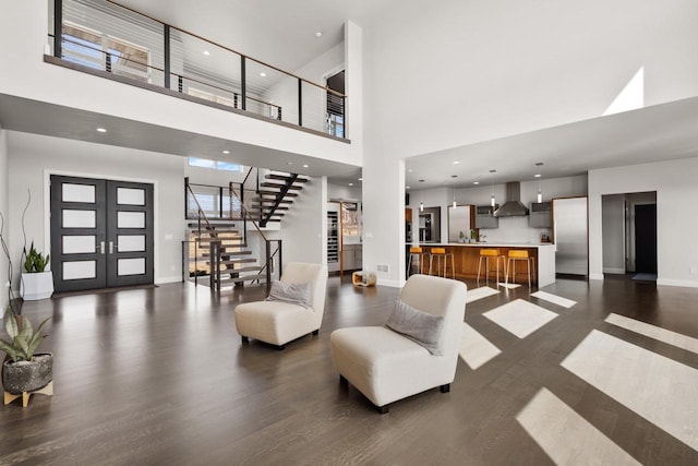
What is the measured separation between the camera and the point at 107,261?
305 inches

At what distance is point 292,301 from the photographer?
12.9ft

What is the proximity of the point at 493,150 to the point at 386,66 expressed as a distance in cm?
319

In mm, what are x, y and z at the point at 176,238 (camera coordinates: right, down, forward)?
(-4563, 144, 8719)

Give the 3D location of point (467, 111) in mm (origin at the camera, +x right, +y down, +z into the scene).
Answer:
(2248, -2299, 6273)

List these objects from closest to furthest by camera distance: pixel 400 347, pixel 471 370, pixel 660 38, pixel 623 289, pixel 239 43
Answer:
1. pixel 400 347
2. pixel 471 370
3. pixel 660 38
4. pixel 623 289
5. pixel 239 43

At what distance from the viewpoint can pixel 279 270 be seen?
8742 mm

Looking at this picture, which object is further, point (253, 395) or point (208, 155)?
point (208, 155)

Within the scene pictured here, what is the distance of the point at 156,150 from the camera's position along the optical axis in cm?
652

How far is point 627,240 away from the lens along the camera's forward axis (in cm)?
1016

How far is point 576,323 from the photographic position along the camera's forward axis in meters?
4.48

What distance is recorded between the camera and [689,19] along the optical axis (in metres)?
4.22

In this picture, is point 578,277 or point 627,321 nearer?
point 627,321

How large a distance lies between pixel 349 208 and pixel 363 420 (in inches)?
356

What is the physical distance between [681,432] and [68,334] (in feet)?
19.6

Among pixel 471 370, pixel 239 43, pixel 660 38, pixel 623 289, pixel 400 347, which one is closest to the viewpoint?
pixel 400 347

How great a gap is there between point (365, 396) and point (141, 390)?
1.81 meters

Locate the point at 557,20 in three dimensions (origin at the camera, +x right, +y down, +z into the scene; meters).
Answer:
(3.28, -3.34, 5.19)

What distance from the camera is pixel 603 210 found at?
1023cm

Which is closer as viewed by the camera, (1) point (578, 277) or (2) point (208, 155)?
(2) point (208, 155)

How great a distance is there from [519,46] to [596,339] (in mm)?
4749

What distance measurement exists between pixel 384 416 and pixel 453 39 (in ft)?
22.3

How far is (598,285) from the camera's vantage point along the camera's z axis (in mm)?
7676
